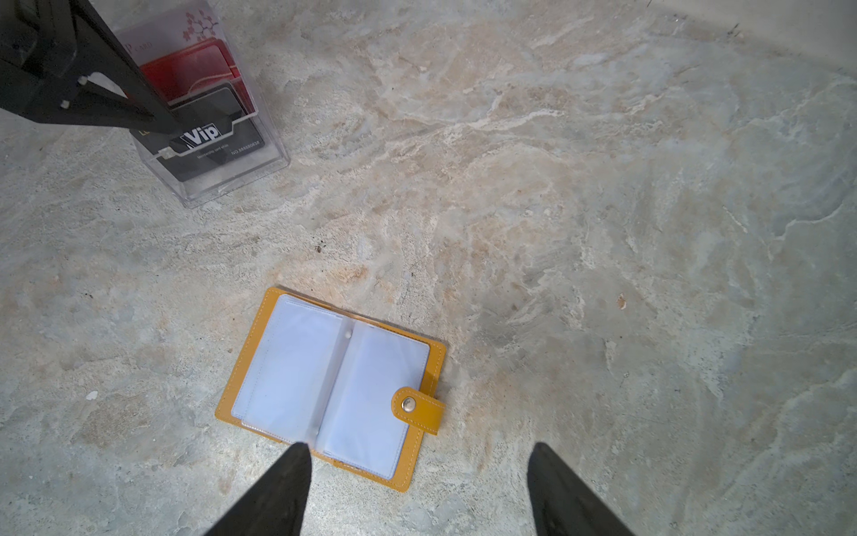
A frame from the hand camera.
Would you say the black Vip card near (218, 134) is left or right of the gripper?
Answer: left
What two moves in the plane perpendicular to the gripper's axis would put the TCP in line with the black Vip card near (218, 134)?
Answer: 171 millimeters left, then 82 millimeters up
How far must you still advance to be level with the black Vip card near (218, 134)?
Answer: approximately 239 millimeters
